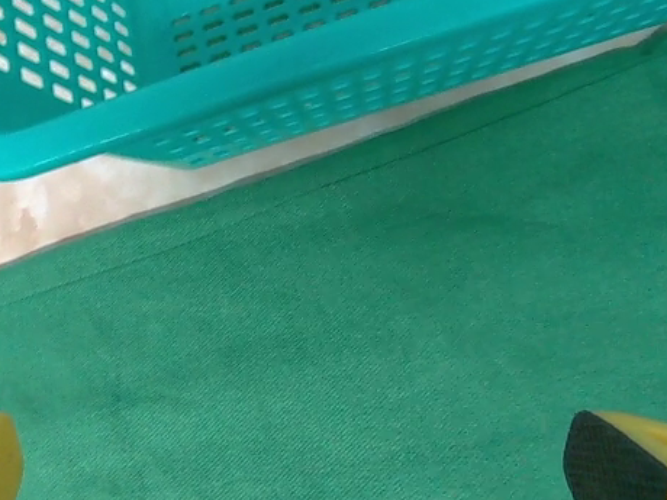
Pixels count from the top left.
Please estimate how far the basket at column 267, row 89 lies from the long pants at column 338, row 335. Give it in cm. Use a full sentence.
The 3D distance between the basket at column 267, row 89 and the long pants at column 338, row 335 comes to 11.4 centimetres.

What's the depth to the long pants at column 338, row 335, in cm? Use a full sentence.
The long pants at column 338, row 335 lies at roughly 22.4 centimetres from the camera.

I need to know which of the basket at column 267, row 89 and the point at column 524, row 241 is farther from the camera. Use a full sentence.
Of the basket at column 267, row 89 and the point at column 524, row 241, the one with the larger depth is the point at column 524, row 241.

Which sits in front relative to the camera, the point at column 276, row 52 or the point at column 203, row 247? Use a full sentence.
Of the point at column 276, row 52 and the point at column 203, row 247, the camera is closer to the point at column 276, row 52.

